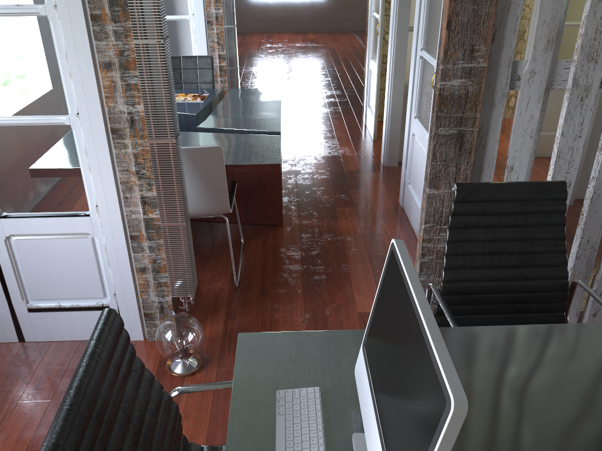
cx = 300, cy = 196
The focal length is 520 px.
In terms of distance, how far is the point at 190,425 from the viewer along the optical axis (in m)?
2.19

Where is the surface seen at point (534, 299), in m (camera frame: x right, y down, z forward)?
(0.89, 0.40, 2.00)

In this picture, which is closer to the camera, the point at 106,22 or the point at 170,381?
the point at 106,22

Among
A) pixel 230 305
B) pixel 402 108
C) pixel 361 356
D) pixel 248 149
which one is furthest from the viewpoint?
pixel 402 108

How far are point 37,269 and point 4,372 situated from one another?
0.51m

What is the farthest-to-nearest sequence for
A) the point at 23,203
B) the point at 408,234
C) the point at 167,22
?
1. the point at 167,22
2. the point at 408,234
3. the point at 23,203

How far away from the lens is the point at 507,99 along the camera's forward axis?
573 cm

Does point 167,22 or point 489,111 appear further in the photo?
point 167,22

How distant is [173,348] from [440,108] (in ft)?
5.02

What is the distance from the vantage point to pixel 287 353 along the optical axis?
1535 millimetres

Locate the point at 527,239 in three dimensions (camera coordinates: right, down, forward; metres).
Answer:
(0.85, 0.16, 1.96)

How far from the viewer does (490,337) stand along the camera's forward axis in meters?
1.59

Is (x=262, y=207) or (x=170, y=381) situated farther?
(x=262, y=207)

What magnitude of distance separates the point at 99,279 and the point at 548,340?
1.95 metres

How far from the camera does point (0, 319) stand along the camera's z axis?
258cm

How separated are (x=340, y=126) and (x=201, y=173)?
3.19 meters

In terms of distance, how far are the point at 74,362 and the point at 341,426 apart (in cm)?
172

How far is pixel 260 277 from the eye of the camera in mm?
3139

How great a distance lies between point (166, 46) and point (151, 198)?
0.66 m

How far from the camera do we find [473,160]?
220 centimetres

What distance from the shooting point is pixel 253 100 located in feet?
13.8

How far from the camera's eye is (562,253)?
1968mm

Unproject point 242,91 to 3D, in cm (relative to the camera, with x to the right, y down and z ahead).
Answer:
(-50, -89, 444)
